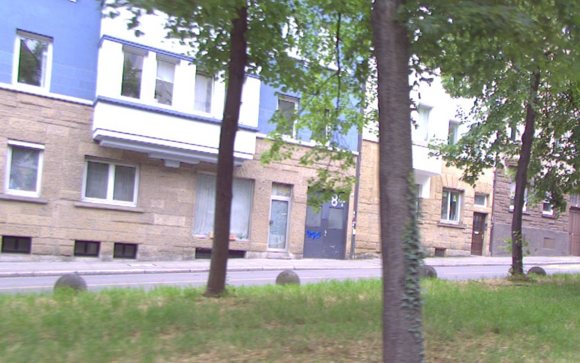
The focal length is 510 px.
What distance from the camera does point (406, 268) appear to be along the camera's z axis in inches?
149

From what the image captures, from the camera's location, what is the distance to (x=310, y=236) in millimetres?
21051

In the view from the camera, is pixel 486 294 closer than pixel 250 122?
Yes

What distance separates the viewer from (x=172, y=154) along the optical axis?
1778cm

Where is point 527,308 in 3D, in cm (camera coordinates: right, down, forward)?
(317, 162, 657)

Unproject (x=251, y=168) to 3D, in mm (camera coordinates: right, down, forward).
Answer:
(-1438, -465, 19696)

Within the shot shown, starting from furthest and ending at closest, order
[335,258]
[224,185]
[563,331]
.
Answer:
[335,258] → [224,185] → [563,331]

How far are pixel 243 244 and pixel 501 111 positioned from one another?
11.4 m

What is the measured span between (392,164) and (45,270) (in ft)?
41.5

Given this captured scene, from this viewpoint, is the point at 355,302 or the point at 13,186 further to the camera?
the point at 13,186

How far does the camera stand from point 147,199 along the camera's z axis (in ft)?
58.3

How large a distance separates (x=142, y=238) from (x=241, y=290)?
10441 millimetres

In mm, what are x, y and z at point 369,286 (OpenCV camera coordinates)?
(1424, 1788, 8949)

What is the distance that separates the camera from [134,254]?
57.6ft

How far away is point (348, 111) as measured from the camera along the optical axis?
8.81 meters

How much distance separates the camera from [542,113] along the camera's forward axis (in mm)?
12764

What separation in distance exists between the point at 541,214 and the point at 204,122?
20.1 meters

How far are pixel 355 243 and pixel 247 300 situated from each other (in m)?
15.0

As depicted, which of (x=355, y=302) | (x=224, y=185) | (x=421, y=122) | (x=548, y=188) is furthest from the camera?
(x=421, y=122)

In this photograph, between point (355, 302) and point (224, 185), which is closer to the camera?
point (355, 302)

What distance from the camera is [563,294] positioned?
776 cm

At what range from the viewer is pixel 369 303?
7.31m

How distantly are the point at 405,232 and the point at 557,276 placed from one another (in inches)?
377
